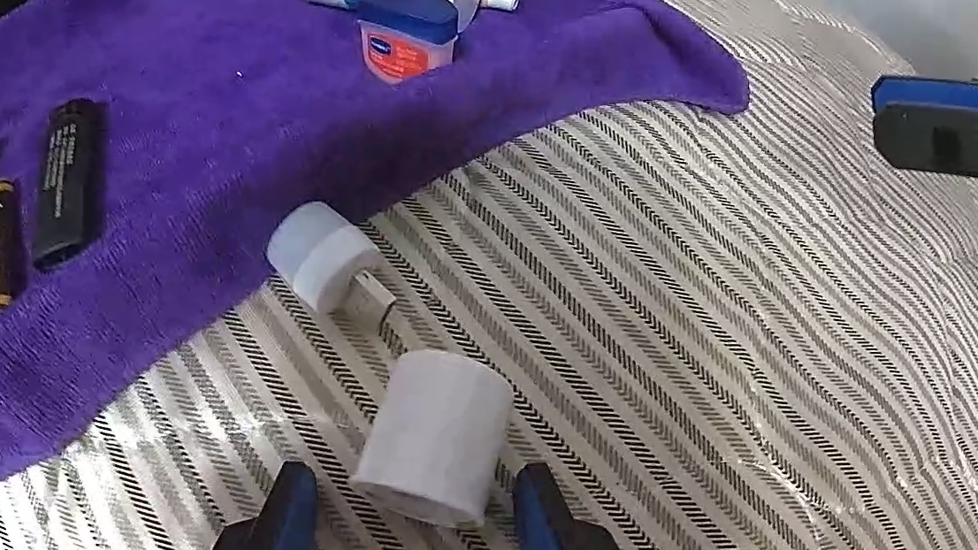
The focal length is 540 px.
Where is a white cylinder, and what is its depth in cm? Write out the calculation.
Location: (440, 424)
Edges: (376, 416), (498, 456)
Size in the image = √((498 - 376)² + (456 - 416)²) = 128 px
Physical size ≈ 2.7 cm
Distance = focal length · physical size / size in the image = 540 · 2.7 / 128 = 11.4 cm
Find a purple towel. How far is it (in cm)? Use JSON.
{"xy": [244, 109], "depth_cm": 17.7}
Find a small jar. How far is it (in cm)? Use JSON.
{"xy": [406, 25], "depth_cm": 15.4}
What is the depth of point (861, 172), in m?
0.18
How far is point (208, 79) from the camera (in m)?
0.19
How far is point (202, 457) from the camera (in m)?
0.13
